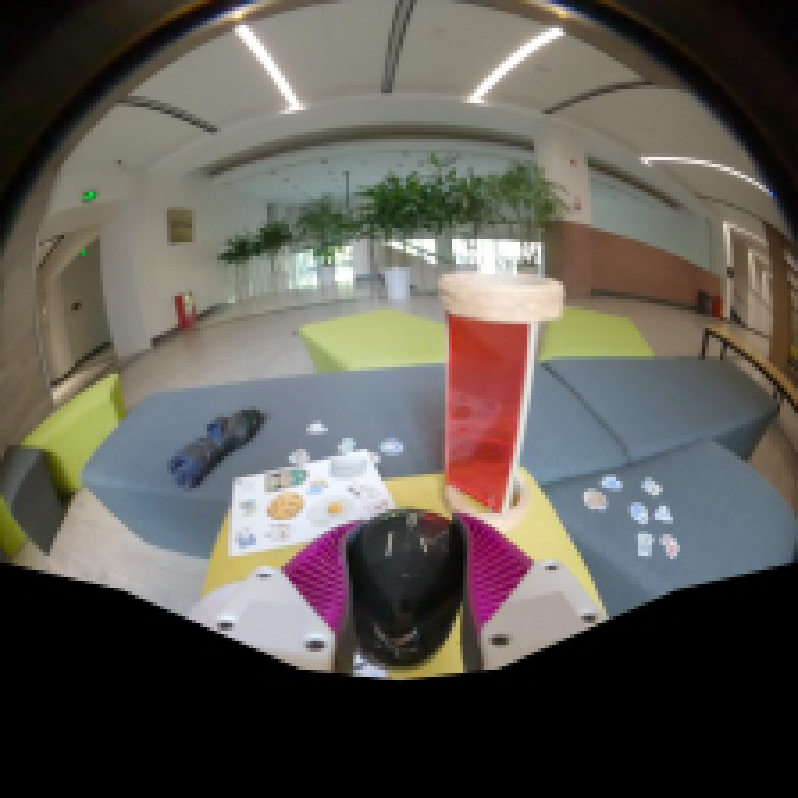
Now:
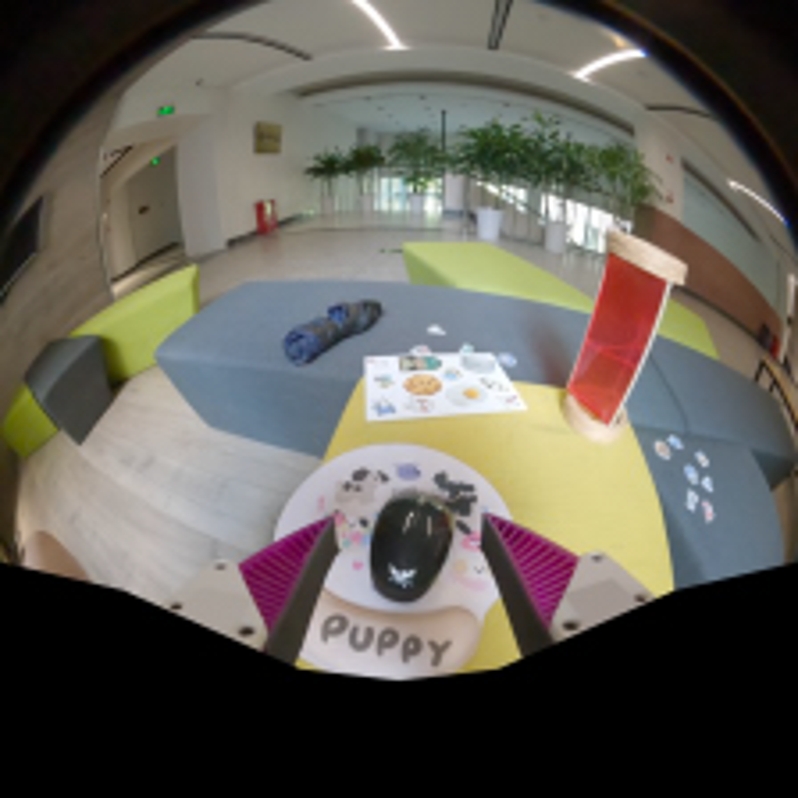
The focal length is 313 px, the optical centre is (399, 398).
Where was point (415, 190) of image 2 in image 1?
[325, 262]
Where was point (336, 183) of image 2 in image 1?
[249, 266]
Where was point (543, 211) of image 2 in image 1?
[450, 257]
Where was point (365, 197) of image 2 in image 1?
[278, 277]
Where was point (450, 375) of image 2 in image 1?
[315, 489]
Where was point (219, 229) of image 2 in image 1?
[142, 328]
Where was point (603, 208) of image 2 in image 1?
[510, 237]
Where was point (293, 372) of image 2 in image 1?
[184, 495]
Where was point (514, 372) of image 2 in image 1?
[397, 462]
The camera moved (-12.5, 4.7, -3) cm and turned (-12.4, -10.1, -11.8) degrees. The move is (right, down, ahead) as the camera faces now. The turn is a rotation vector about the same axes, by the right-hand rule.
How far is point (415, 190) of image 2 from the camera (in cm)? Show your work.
Same point in image 1: (325, 262)
Lens distortion: too large to triangulate
Depth by eye ≈ 504.2 cm
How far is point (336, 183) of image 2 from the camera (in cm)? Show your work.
Same point in image 1: (249, 266)
Lens distortion: too large to triangulate
Depth by eye ≈ 514.5 cm
